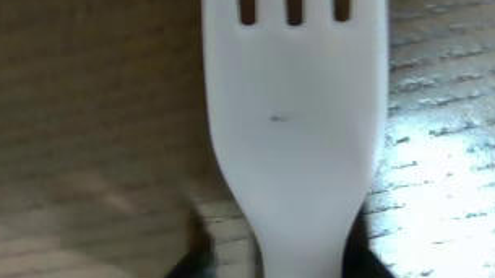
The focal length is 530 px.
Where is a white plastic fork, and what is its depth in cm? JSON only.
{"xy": [294, 75], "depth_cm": 7.7}
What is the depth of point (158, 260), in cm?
9.3
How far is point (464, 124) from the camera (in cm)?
8.2
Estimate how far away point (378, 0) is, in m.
0.073
